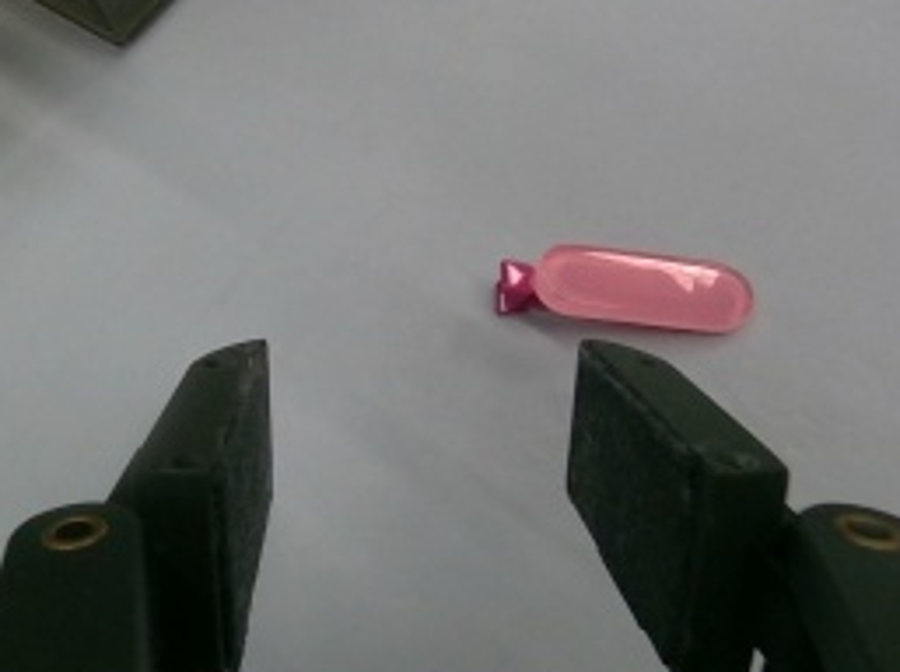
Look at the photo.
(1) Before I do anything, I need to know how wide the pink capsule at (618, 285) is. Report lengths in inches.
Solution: 0.6 in
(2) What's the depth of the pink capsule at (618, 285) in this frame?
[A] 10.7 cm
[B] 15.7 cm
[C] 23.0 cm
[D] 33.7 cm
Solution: B
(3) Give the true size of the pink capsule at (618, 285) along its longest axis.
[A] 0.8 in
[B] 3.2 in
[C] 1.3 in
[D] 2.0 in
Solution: D
